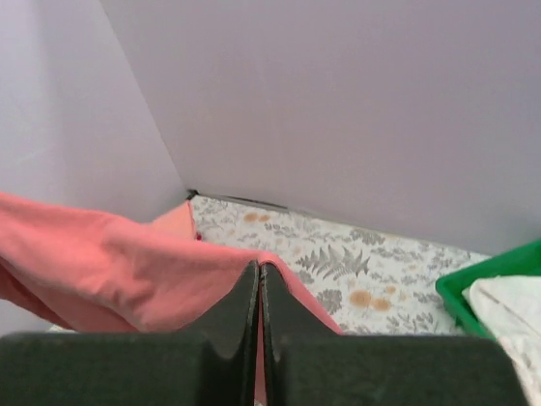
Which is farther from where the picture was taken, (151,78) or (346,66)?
(151,78)

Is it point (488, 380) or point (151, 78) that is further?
point (151, 78)

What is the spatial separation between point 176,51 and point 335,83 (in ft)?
1.280

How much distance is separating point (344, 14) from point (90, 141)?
2.082 ft

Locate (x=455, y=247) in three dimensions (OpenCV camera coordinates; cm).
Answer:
(36.5, 8.9, 74.7)

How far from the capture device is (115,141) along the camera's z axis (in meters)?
0.959

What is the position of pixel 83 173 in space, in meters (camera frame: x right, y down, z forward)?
(-0.446, -0.070, 0.897)

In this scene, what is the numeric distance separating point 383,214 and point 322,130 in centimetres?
22.6

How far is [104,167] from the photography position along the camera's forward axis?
3.090ft

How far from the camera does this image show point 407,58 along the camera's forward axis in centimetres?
61.8

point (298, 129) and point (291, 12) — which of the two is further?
point (298, 129)

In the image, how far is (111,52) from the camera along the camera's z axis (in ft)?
3.012

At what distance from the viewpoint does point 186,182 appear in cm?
117.5

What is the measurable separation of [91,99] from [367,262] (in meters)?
0.729

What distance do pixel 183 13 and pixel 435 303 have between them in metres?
0.751

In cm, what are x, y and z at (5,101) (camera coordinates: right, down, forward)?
(-52.3, -20.1, 74.0)

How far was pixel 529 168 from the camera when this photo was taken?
0.612 metres

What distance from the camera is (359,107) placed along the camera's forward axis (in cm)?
71.5

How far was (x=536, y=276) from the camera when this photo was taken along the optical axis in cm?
61.8

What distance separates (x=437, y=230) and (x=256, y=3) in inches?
22.16

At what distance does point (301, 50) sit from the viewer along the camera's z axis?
28.00 inches

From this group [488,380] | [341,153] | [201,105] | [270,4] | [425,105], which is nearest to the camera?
[488,380]

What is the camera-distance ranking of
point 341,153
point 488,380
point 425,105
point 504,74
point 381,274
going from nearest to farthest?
point 488,380
point 504,74
point 425,105
point 381,274
point 341,153
